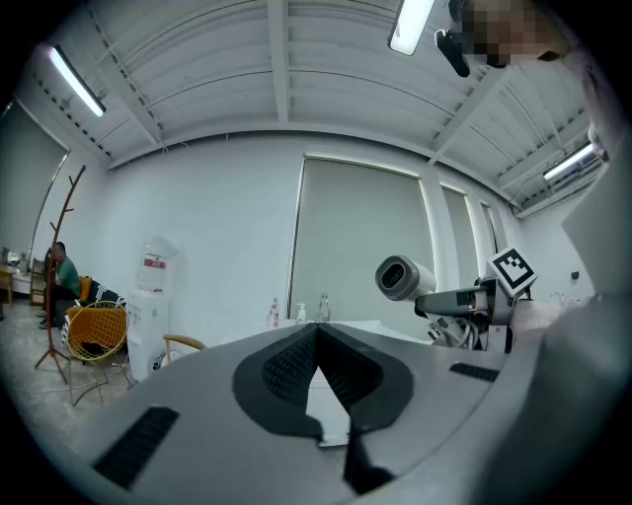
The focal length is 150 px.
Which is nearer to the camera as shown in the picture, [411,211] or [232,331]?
[232,331]

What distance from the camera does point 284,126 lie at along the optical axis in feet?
4.219

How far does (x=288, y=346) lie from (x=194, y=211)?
1688 millimetres

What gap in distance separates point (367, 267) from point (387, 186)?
99.8cm

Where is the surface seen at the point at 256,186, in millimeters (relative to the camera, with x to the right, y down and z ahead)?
(-565, -624, 1285)

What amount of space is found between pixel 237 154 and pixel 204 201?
25.38 inches

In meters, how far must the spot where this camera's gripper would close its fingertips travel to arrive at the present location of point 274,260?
1.093

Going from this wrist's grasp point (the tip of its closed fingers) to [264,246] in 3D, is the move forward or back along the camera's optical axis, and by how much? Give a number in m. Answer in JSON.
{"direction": "forward", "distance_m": 1.059}

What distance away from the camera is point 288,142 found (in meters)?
1.434

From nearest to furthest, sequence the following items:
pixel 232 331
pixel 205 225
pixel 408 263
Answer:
1. pixel 408 263
2. pixel 232 331
3. pixel 205 225

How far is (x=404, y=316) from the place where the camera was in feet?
4.156

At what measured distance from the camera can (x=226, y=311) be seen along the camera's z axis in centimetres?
103.8

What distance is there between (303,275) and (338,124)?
163.5cm

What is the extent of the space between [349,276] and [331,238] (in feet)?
1.279

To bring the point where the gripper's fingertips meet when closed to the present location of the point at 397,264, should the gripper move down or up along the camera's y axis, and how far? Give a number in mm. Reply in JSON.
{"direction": "up", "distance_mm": 35}

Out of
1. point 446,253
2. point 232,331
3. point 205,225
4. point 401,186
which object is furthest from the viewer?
point 401,186

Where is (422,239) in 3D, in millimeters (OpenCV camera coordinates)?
(1182, -153, 1461)

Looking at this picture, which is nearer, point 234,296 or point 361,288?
point 234,296

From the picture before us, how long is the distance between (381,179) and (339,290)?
1366 mm

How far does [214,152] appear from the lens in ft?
4.456

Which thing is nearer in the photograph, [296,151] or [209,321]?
[209,321]

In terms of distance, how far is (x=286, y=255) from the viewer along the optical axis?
45.83 inches

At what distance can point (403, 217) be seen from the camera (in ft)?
4.895

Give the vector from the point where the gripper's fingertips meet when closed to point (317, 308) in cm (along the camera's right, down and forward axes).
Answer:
(0.3, 42.6, 112.9)

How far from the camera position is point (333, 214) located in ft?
4.679

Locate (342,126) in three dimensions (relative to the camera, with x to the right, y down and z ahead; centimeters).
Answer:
(27.1, -132.3, 127.5)

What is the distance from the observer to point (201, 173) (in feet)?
4.234
